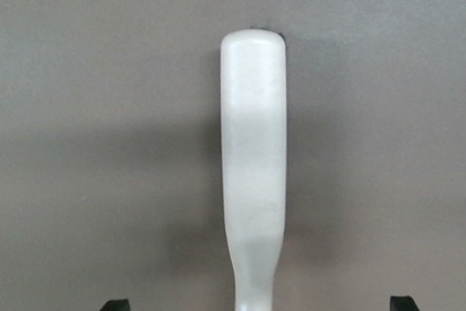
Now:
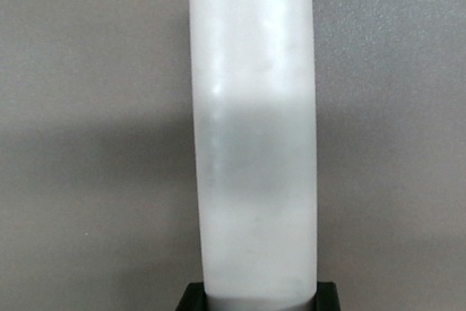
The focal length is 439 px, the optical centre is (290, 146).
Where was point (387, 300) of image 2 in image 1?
[330, 231]
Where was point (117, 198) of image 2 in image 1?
[163, 163]
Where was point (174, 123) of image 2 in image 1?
[200, 118]
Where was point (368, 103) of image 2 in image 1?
[319, 108]
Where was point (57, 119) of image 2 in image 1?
[127, 113]
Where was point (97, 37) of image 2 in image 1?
[154, 64]
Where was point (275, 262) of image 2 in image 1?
[258, 194]
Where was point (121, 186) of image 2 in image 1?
[166, 156]
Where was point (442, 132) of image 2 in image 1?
[364, 127]
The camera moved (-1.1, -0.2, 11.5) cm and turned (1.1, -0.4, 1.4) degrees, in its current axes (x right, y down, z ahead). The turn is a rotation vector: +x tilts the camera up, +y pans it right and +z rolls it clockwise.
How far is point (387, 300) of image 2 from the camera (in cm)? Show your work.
Match in image 1: (330, 231)
Lens distortion: small
Corrected for the turn = (330, 231) rotated by (-1.1, 0.4, -1.4) degrees = (335, 239)
Shift in y = 239 − 300 = -61 px
Pixels from centre = 239 − 146 = 93 px
Depth = (focal length × move down − pixels from centre × move ahead) / shift = (439 × (-0.2) − 93 × 11.5) / (-61) = (-87.8 − 1069.5) / (-61) = -1157.3 / (-61) = 19.0 cm
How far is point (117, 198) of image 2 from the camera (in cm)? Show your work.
Match in image 1: (163, 163)
Lens distortion: small
Corrected for the turn = (163, 163) rotated by (-1.1, 0.4, -1.4) degrees = (167, 174)
Shift in x = 167 − 117 = 50 px
Pixels from centre = 167 − 290 = -123 px
Depth = (focal length × move right − pixels from centre × move ahead) / shift = (439 × (-1.1) − (-123) × 11.5) / 50 = (-482.9 − (-1414.5)) / 50 = 931.6 / 50 = 18.6 cm
